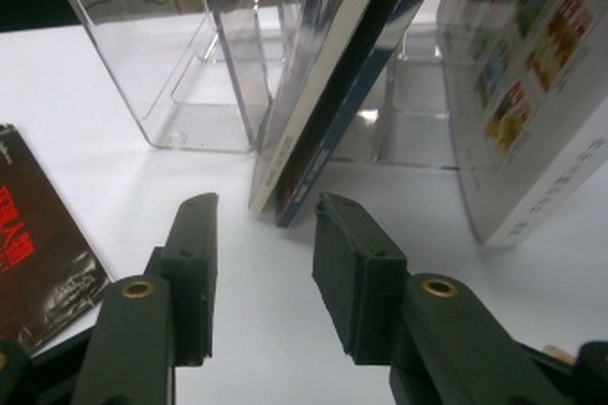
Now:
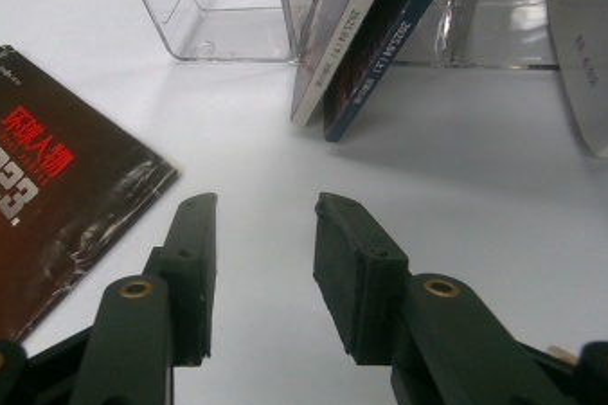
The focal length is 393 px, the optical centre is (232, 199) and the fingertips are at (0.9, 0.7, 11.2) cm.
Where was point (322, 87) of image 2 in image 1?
[277, 175]
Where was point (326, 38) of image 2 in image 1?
[280, 130]
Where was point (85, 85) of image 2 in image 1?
[69, 169]
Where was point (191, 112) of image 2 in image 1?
[163, 197]
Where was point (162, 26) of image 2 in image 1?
[141, 118]
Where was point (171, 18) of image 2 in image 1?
[153, 110]
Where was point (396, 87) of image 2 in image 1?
[335, 180]
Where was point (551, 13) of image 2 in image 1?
[453, 123]
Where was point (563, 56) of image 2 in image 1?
[462, 160]
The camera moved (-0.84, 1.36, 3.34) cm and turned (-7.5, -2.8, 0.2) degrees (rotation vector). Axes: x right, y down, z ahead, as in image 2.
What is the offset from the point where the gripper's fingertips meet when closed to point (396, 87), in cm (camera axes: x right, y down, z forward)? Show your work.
Same point in image 1: (335, 180)
Lens distortion: small
Corrected for the turn = (335, 180) rotated by (7.5, 2.8, -0.2) degrees = (357, 127)
Parallax in y = 127 − 87 = 40 px
Pixels from centre = 127 − 199 = -72 px
Depth = (focal length × move down − pixels from centre × move ahead) ÷ parallax = (393 × 1.36 − (-72) × 3.34) ÷ 40 = (534.48 − (-240.48)) ÷ 40 = 774.96 ÷ 40 = 19.4 cm
Right of the camera = (x − centre x) × depth ÷ focal length = (396 − 232) × 19.4 ÷ 393 = 8.1 cm
Down from the camera = (y − centre y) × depth ÷ focal length = (87 − 199) × 19.4 ÷ 393 = -5.5 cm
Offset = (right, down, depth) − fingertips = (8.1, -5.5, 19.4) − (0.9, 0.7, 11.2) = (7.2, -6.2, 8.2) cm
If I closed now, would that point be between the fingertips? no
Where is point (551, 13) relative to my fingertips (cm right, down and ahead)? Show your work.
Same point in image 1: (453, 123)
Lens distortion: small
Corrected for the turn = (453, 123) rotated by (7.5, 2.8, -0.2) degrees = (487, 64)
Parallax in x = 487 − 551 = -64 px
Pixels from centre = 487 − 232 = 255 px
Depth = (focal length × move right − pixels from centre × move ahead) ÷ parallax = (393 × (-0.84) − 255 × 3.34) ÷ (-64) = (-330.12 − 851.7) ÷ (-64) = -1181.82 ÷ (-64) = 18.5 cm
Right of the camera ≈ 15.2 cm
Down from the camera ≈ -8.8 cm
Offset = (right, down, depth) − fingertips = (15.2, -8.8, 18.5) − (0.9, 0.7, 11.2) = (14.3, -9.5, 7.3) cm
If I closed now, would that point be between the fingertips? no
